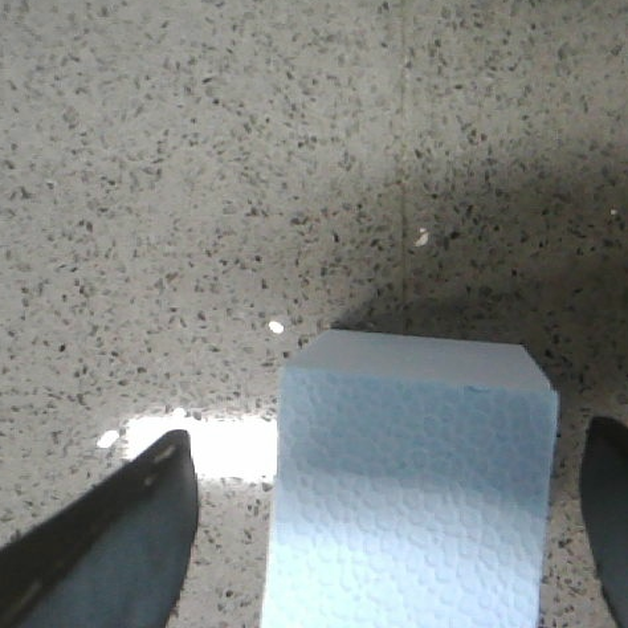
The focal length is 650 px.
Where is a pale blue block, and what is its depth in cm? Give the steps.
Position in the image: (414, 456)
Edge pixels: (277, 477), (547, 499)
Size in the image = sqrt((547 - 277)**2 + (499 - 477)**2) = 271 px
Actual size ~ 5.8 cm
Distance = focal length * actual size / size in the image = 650 * 5.8 / 271 = 13.9 cm
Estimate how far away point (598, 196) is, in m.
0.191
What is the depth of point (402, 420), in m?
0.141
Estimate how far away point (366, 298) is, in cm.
19.9
